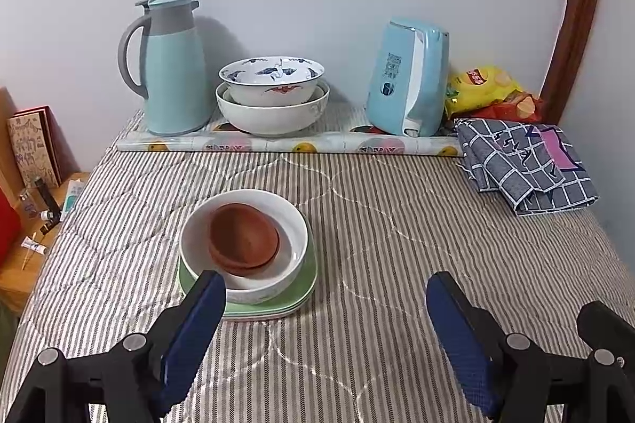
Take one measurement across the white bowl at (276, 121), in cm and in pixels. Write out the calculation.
Real size ≈ 16.8 cm
Edges: (220, 110), (325, 108)
Apparent size = √((325 − 220)² + (110 − 108)²) = 105 px
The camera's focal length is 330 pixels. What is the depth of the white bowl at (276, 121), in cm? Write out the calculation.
Depth = focal length × real size / apparent size = 330 × 16.8 / 105 = 52.8 cm
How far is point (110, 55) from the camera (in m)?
0.54
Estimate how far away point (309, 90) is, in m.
0.51
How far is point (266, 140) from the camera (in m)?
0.51
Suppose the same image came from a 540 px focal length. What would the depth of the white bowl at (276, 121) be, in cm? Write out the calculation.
Depth = focal length × real size / apparent size = 540 × 16.8 / 105 = 86.4 cm
